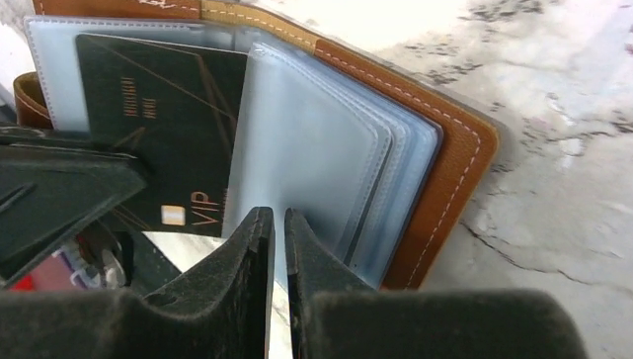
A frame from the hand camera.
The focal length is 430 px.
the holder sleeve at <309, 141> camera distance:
13 centimetres.
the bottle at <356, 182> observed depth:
Not in frame.
